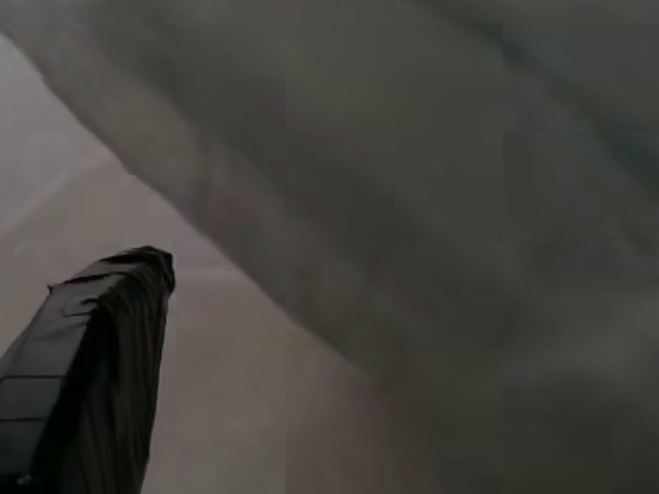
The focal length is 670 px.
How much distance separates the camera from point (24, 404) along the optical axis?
64mm

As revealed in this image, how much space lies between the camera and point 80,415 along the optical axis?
6.4 centimetres

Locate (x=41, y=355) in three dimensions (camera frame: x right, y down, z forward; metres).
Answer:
(-0.030, 0.011, 0.069)

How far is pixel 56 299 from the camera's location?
77 millimetres

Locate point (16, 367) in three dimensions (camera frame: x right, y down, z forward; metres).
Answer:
(-0.033, 0.013, 0.069)

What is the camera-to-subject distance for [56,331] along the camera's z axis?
72 millimetres

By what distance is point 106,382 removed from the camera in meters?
0.070

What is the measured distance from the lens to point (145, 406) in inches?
3.13

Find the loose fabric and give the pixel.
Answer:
(456, 145)

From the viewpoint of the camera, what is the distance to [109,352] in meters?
0.071

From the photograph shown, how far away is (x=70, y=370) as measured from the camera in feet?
0.218
